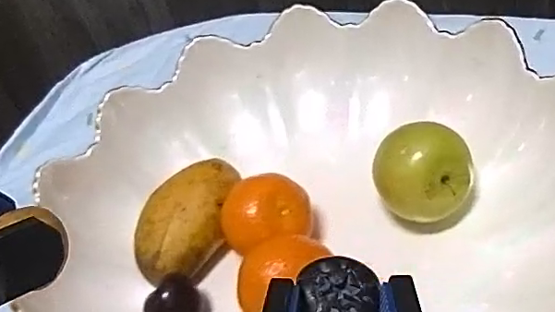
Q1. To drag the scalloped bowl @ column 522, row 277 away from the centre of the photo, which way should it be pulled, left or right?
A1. right

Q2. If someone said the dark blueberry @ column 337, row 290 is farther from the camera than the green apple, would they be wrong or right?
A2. wrong

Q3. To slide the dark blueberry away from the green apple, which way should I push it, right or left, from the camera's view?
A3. left

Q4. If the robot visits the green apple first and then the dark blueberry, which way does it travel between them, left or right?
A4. left

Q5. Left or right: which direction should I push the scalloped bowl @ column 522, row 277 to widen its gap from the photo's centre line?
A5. right

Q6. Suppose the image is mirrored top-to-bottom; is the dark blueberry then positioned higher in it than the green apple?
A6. yes

